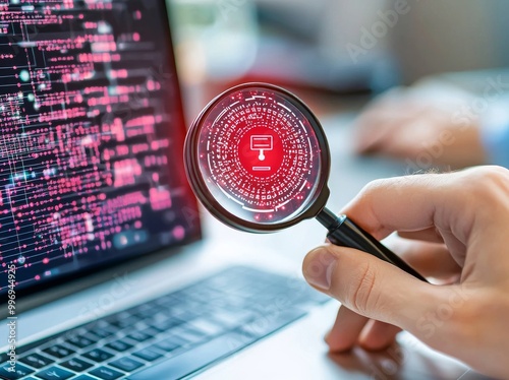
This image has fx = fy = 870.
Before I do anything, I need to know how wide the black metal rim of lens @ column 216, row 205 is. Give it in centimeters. ~6.4 centimeters
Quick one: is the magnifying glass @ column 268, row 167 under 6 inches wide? yes
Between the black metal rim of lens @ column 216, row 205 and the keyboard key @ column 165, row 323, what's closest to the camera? the black metal rim of lens
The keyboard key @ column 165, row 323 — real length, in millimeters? ~17 millimeters
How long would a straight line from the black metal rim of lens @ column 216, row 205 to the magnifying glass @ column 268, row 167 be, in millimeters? ~32 millimeters
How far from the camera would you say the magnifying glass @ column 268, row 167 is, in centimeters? ~38.4 centimeters
